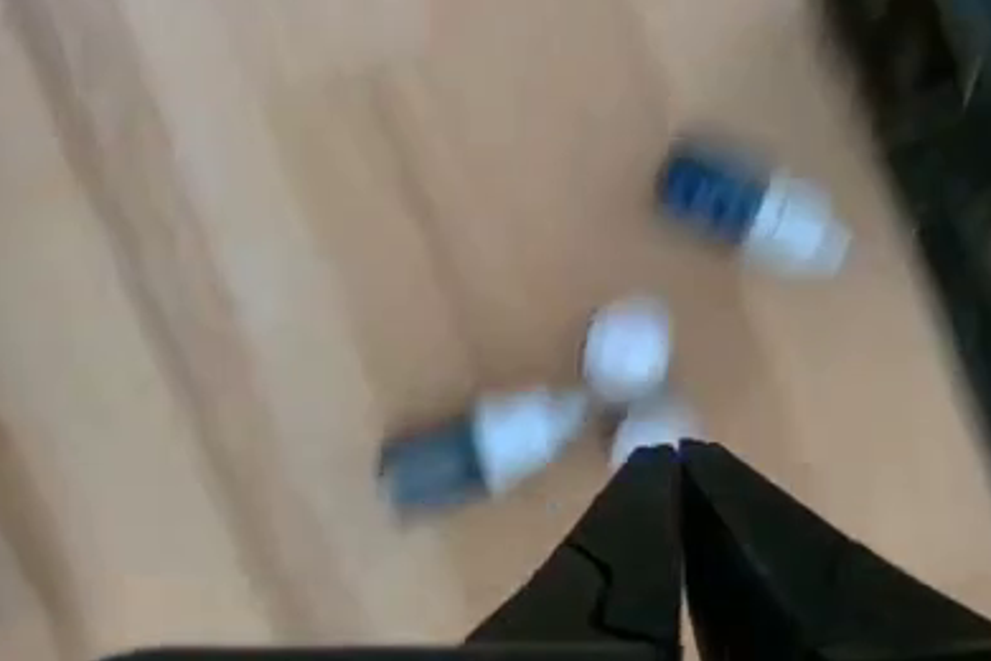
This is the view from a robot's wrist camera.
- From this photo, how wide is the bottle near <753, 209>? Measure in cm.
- 1.8 centimeters
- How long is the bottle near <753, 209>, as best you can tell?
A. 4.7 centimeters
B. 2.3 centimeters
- A. 4.7 centimeters
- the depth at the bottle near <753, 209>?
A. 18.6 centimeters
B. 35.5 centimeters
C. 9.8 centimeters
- A. 18.6 centimeters
